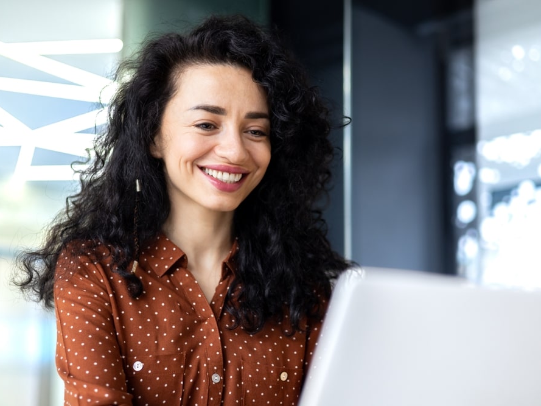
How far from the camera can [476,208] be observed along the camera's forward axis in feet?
12.6

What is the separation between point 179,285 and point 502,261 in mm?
2611

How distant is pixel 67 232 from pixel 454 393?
129cm

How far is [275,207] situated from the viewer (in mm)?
1788

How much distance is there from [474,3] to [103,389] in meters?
3.46

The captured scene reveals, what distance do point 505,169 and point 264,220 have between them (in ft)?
7.81

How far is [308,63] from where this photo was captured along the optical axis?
3.98 meters

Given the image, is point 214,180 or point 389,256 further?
point 389,256

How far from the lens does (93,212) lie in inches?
65.8

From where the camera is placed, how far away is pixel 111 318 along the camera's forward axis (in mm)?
1410

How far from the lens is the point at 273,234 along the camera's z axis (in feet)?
5.74

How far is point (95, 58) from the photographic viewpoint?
9.41 feet

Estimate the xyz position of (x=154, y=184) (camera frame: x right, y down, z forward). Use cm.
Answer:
(-28, -4, 166)

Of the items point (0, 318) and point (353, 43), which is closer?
point (0, 318)

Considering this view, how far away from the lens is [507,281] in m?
3.63

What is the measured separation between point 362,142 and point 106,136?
7.65ft

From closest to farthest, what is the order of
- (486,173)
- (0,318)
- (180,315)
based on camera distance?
(180,315), (0,318), (486,173)

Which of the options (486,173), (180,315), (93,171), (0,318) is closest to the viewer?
(180,315)

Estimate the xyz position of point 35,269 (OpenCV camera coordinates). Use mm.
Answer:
(-614, 173, 1774)

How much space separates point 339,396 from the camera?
20.7 inches

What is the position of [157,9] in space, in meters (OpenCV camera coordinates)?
(-0.52, -0.90, 3.15)

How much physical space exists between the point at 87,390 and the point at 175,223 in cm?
52

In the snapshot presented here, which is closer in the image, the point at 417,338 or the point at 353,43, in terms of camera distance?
the point at 417,338
